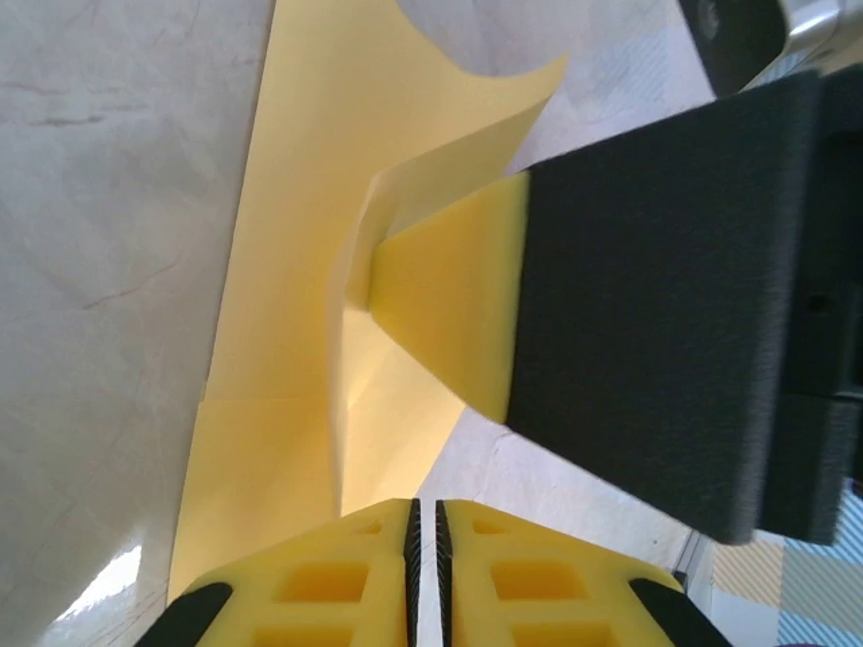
Seen from my wrist camera, is the yellow paper at pixel (360, 95) above or below my line, and how far? Target offset 6.6cm up.
How far must I push the gripper forward so the fingertips line up with the yellow paper at pixel (360, 95)? It's 7.1cm.
Camera view: the yellow paper at pixel (360, 95) left or right of the gripper? The yellow paper at pixel (360, 95)? left.
